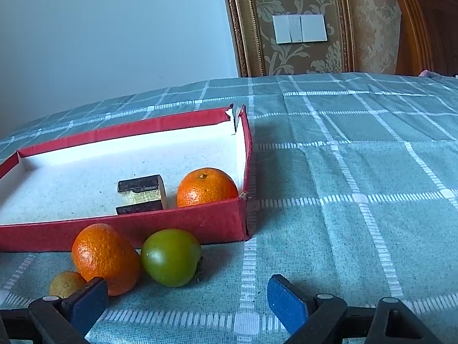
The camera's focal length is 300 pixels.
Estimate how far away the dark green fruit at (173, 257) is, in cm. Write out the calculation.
Physical span ≈ 3.4 cm
Endpoints: (152, 234), (192, 278)
Apparent span = sqrt((192 - 152)^2 + (278 - 234)^2) = 59 px
Depth = focal length * physical span / apparent span = 300 * 3.4 / 59 = 17.3 cm
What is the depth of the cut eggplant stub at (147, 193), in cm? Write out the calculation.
Physical span ≈ 3.2 cm
Endpoints: (123, 197), (165, 191)
Apparent span = sqrt((165 - 123)^2 + (197 - 191)^2) = 42 px
Depth = focal length * physical span / apparent span = 300 * 3.2 / 42 = 22.9 cm
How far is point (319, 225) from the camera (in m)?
0.194
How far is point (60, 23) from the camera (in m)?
0.737
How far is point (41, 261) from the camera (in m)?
0.224
